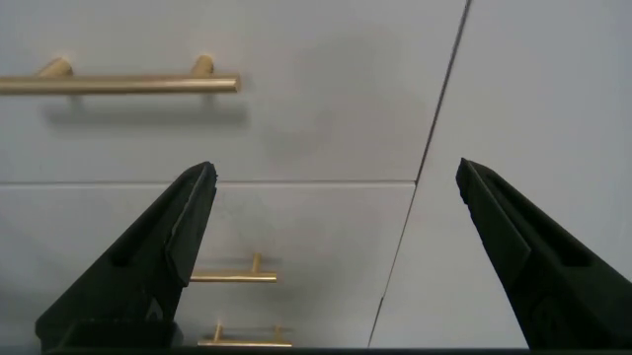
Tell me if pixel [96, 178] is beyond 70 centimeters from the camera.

no

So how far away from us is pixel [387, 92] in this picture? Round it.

approximately 25 centimeters

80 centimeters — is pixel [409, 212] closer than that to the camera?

yes

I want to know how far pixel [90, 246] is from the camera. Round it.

approximately 37 centimeters

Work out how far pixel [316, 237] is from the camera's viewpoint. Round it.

approximately 38 centimeters

